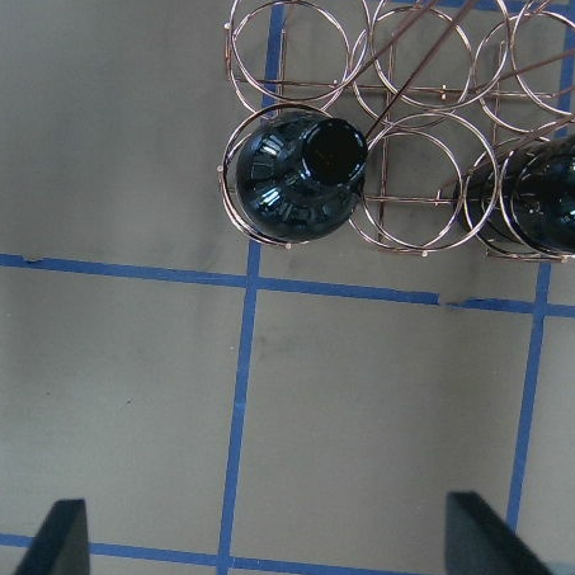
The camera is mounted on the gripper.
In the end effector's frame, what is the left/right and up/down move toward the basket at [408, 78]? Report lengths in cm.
It's 13.9 centimetres right and 20.2 centimetres up.
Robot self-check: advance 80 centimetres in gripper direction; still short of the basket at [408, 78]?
no
